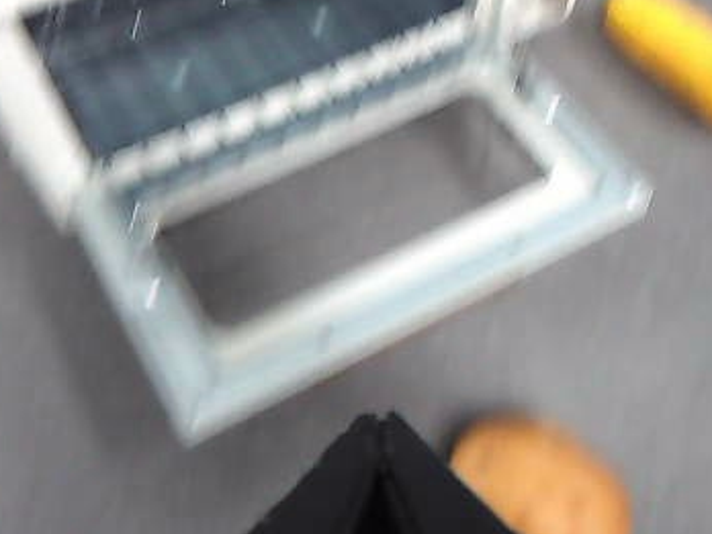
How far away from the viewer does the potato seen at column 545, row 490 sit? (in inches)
It's 17.9 in away.
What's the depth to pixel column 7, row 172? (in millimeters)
The depth is 601 mm.
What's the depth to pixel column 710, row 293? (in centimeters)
The camera is 55.2 cm from pixel column 710, row 293.
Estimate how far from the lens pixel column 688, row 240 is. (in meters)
I'd say 0.569 m.
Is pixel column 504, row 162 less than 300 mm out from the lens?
no
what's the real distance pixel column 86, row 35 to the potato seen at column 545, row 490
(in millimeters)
Approximately 406 mm.
